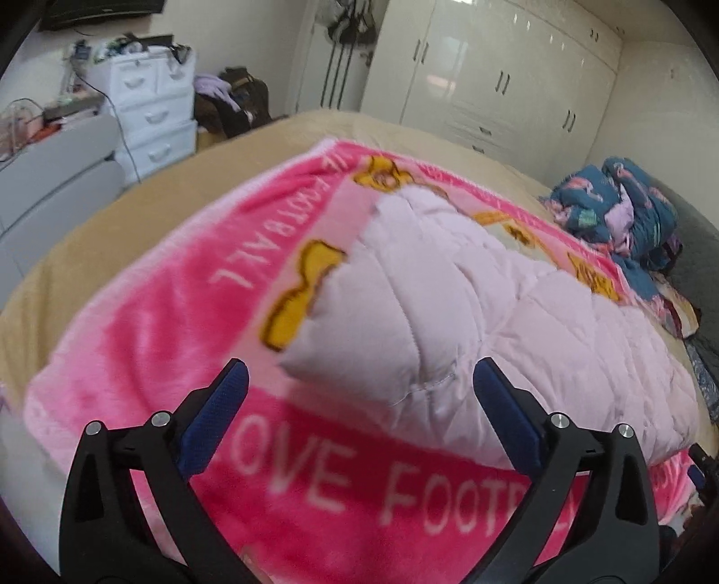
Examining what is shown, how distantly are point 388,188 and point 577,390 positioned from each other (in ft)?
1.629

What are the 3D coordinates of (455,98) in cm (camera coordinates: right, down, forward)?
(87.8, -170.4, 198.1)

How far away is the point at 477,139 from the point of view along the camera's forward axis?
2.191m

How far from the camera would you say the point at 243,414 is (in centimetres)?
16.9

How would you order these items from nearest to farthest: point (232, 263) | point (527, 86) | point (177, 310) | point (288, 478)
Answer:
point (288, 478) → point (177, 310) → point (232, 263) → point (527, 86)

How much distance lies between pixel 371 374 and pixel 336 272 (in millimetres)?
51

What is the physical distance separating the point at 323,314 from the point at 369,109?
267.2 cm

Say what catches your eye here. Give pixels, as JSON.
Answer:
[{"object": "beige bed", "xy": [90, 225]}, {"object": "pale lilac quilted jacket", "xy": [472, 306]}]

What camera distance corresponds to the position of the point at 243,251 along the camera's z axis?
0.296m

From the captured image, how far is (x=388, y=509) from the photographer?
145mm

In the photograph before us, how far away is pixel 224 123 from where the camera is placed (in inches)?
47.53

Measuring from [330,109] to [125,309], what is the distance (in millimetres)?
1558

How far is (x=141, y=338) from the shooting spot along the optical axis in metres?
0.180

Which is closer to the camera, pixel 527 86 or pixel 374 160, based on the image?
pixel 374 160

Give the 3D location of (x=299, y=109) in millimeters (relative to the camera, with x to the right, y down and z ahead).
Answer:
(-726, -2135, 2797)

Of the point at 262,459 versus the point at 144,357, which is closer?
the point at 262,459

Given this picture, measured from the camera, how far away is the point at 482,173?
1032 mm

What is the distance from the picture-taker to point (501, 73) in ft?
5.577
